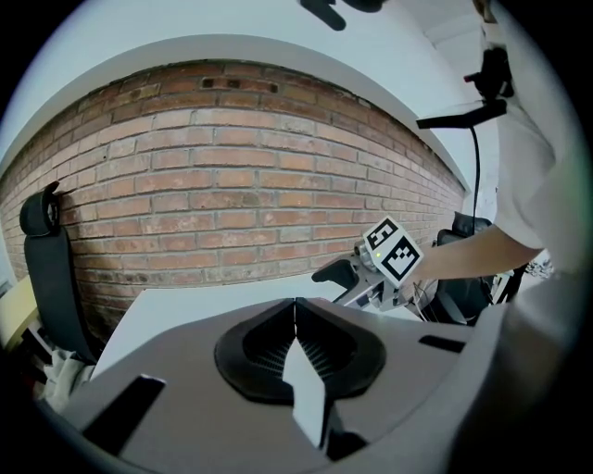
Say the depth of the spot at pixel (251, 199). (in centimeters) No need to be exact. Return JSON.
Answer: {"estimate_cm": 39}
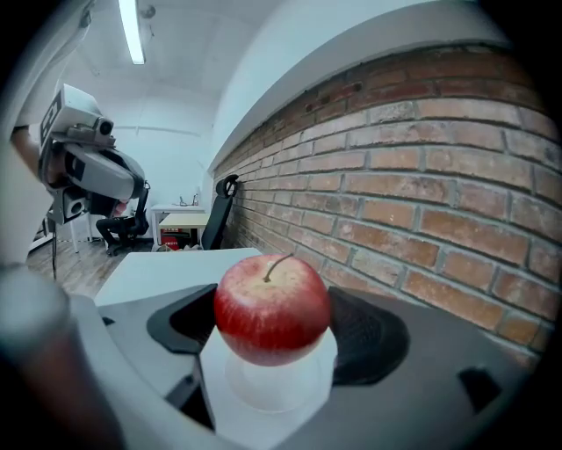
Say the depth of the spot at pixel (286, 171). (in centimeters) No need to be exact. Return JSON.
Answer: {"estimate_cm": 51}
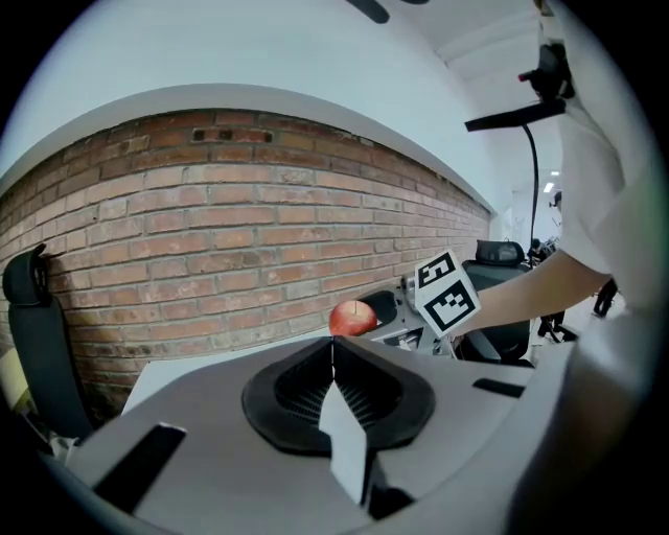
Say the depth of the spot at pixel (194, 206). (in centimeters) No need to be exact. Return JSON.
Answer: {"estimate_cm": 31}
